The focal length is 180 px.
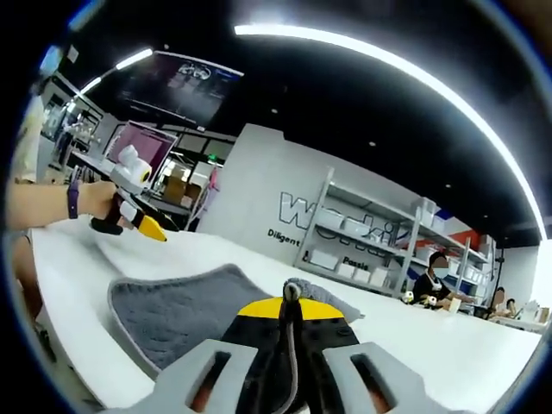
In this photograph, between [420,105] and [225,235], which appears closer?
[420,105]

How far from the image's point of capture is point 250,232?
110.77 inches

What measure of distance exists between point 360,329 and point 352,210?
2.678m

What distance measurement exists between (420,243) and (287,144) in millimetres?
3064

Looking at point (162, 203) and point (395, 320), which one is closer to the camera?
point (395, 320)

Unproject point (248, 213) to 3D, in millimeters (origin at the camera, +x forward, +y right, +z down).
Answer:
(2804, -602, -25)

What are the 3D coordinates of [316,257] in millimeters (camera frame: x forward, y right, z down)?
(2492, 398, 592)

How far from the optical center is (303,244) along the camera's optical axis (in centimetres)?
219.1

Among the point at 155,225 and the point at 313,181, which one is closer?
the point at 155,225

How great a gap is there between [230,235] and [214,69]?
2416 mm

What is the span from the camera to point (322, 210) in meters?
2.566

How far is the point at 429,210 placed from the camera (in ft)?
7.460

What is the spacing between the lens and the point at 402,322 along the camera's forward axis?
19.48 inches

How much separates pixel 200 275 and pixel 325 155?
3.078 m

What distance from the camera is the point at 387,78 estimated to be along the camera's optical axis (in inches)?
52.46

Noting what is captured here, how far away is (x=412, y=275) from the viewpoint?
2609 millimetres

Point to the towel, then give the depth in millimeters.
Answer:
(185, 306), 196 millimeters

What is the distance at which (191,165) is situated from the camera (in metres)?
3.459
